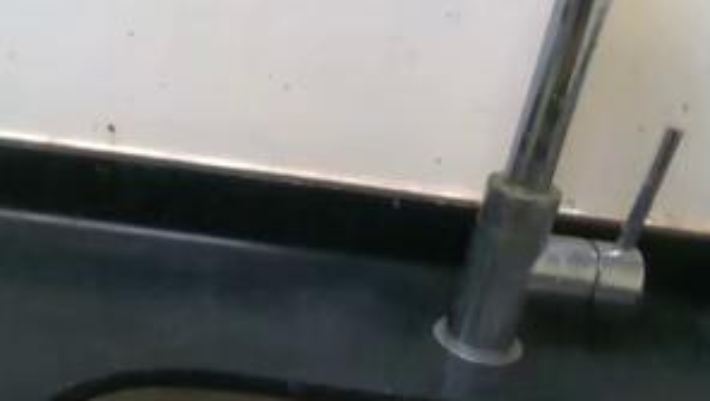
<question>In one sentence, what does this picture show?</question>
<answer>It shows a slightly blurry, tilted view of a metal tap on a dark counter against a speckled, whitish wall.</answer>
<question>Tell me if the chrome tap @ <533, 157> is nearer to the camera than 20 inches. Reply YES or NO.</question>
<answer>YES</answer>
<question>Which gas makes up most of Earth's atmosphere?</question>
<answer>Nitrogen</answer>
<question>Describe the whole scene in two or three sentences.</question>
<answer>A shiny metal tap with a side lever stands on a dark counter, with a pale ring around its base. Behind it is a whitish wall marked with small dark specks, above a black strip. The curved edge of what looks like a sink basin shows at the bottom, and the picture is slightly blurry.</answer>
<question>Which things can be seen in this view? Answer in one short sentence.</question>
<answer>There is a metal tap with a lever, a dark counter, a speckled pale wall and part of a curved basin edge.</answer>
